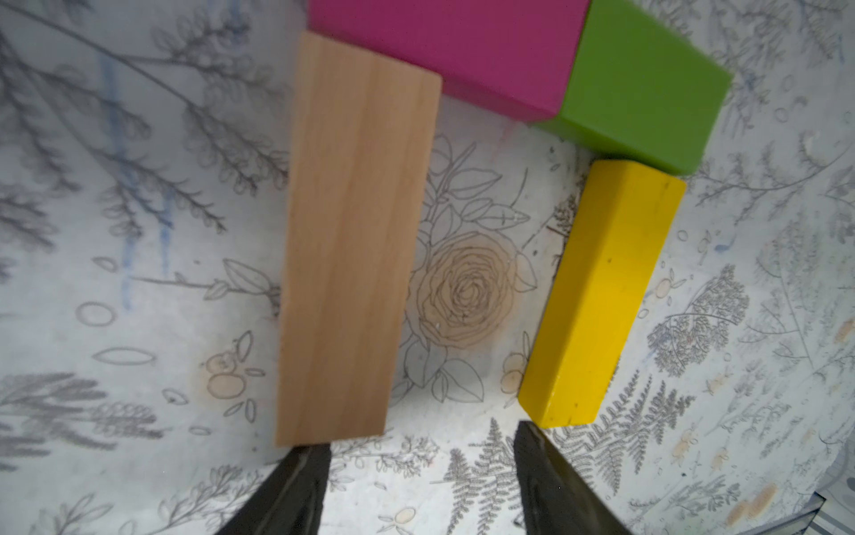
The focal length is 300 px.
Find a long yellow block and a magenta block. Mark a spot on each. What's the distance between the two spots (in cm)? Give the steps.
Long yellow block: at (630, 195), depth: about 9.4 cm
Magenta block: at (500, 47), depth: about 6.8 cm
Difference in the image plane: about 5.4 cm
Depth difference = 9.4 - 6.8 = 2.6 cm
Straight-line distance = sqrt(difference in the image plane^2 + depth difference^2) = sqrt(5.4^2 + 2.6^2) = 6.0 cm
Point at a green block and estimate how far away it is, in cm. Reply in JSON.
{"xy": [645, 93], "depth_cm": 8.5}
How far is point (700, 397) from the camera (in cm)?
17.7
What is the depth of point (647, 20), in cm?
7.9
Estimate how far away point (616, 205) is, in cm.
9.4
